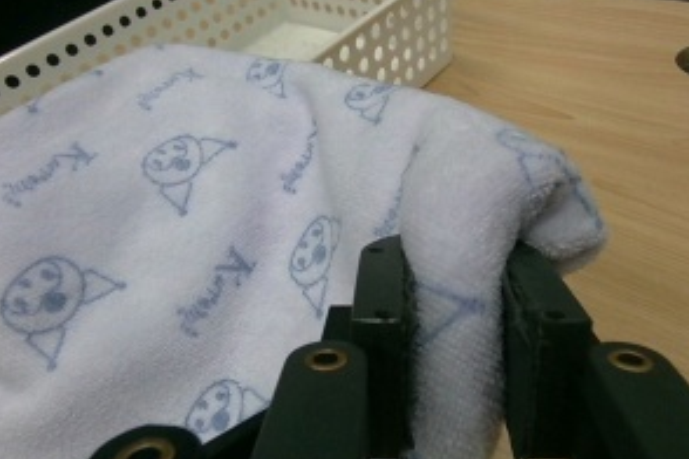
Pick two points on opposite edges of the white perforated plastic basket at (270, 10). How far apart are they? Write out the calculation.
Actual size ≈ 30.2 cm
Opposite edges: (6, 53), (449, 11)
Size in the image = √((449 − 6)² + (53 − 11)²) = 445 px
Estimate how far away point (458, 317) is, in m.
0.085
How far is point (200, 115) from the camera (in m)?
0.166
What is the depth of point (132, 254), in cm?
13.8
